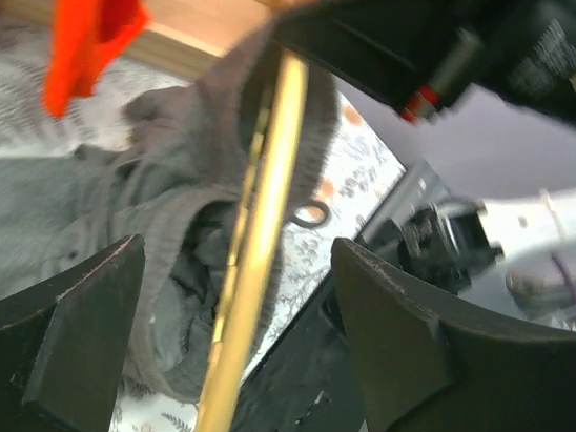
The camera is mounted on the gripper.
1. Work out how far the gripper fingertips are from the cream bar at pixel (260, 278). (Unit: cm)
2.4
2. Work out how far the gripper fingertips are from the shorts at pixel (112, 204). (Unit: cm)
18.6
